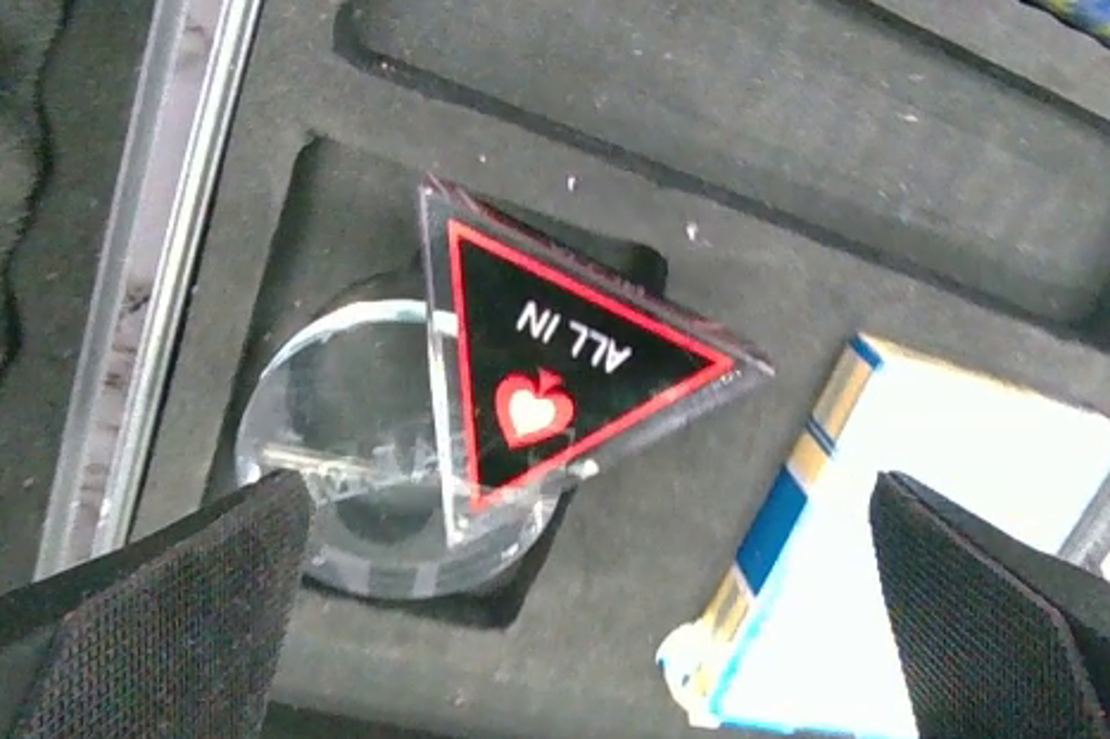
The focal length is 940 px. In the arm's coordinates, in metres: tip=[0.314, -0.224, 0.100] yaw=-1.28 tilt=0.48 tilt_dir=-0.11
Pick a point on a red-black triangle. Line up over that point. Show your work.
Red-black triangle: pixel (566, 367)
Spot straight below the gripper: (566, 415)
Error right in the picture ~ 0.000 m
Error up in the picture ~ 0.009 m
Picture right, in the arm's axes = (cos(yaw), sin(yaw)) = (cos(-1.28), sin(-1.28)) = (0.287, -0.958)
Picture up, in the arm's axes = (-sin(yaw), cos(yaw)) = (0.958, 0.287)
Move = error right * picture right + error up * picture up = 0.000 * (0.287, -0.958) + 0.009 * (0.958, 0.287) = (0.009, 0.003) m
New position = tip + move = (0.314, -0.224) + (0.009, 0.003) = (0.323, -0.221) m
Distance to move = sqrt(0.009**2 + 0.003**2) = 0.009 m
Already lined up (within 0.02 m)? 0.009 < 0.02, so yes
